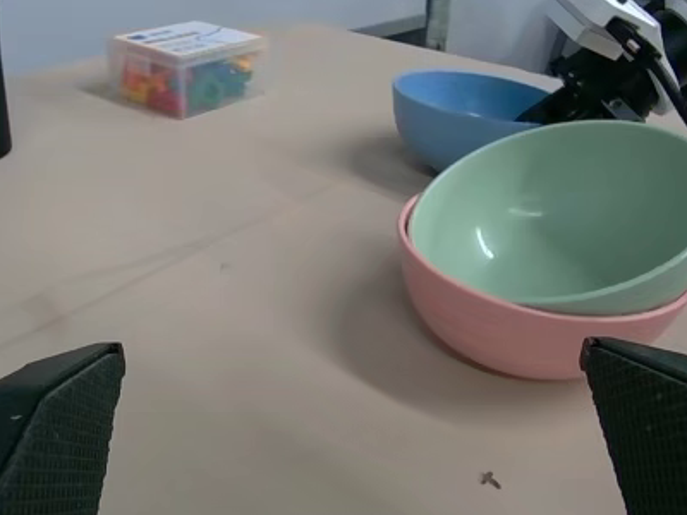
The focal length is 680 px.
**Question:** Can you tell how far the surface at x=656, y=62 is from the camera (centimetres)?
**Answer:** 42.4

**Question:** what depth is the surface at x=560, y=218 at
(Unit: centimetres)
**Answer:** 37.1

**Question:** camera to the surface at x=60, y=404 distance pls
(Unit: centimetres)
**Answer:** 7.4

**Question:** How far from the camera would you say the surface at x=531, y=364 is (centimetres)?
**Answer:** 29.5

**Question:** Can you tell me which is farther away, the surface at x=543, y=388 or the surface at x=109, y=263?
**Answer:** surface at x=109, y=263

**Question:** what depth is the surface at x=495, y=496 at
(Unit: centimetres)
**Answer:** 25.5

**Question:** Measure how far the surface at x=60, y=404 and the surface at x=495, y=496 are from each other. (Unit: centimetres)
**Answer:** 21.5

